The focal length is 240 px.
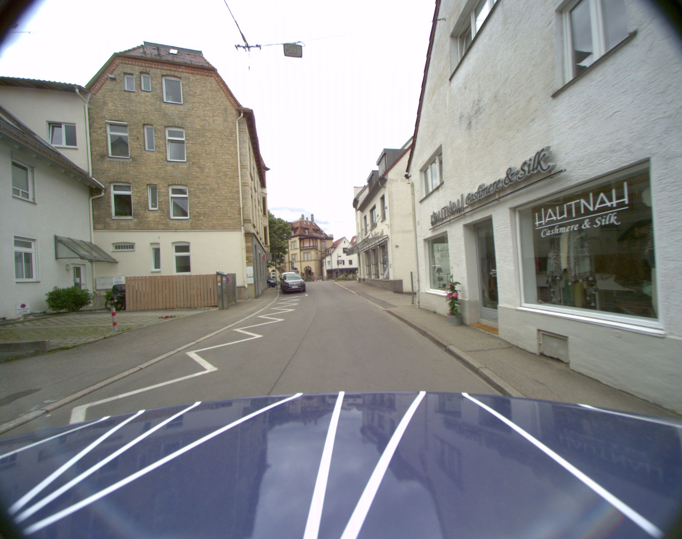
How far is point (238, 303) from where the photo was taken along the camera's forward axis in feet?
45.1

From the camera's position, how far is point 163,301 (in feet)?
35.0

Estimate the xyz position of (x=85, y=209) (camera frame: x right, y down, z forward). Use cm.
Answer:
(-1345, -330, 1254)

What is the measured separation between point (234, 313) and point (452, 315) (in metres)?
8.71

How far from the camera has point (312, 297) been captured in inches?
623

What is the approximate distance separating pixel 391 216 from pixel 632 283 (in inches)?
465

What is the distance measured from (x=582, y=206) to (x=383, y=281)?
1362 centimetres

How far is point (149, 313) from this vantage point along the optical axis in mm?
10443

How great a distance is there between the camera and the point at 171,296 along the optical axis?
35.4 feet

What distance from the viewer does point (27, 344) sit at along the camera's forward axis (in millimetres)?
5947

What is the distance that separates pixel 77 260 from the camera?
10.8 meters

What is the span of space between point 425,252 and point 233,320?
715 cm

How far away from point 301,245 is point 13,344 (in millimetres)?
54013

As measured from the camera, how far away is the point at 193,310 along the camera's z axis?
10978 mm

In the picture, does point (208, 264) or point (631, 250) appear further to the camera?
point (208, 264)

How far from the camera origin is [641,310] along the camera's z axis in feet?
9.72

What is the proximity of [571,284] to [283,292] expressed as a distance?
65.6ft

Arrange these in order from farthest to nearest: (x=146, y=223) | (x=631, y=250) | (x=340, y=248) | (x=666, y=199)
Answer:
(x=340, y=248)
(x=146, y=223)
(x=631, y=250)
(x=666, y=199)

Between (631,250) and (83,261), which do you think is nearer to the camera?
(631,250)

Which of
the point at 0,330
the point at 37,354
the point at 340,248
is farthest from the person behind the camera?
the point at 340,248

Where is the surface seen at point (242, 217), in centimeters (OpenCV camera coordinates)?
(-614, -335, 1469)

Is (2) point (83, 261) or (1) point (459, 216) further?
(2) point (83, 261)

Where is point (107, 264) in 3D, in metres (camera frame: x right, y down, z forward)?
(-12.09, -0.42, 12.34)
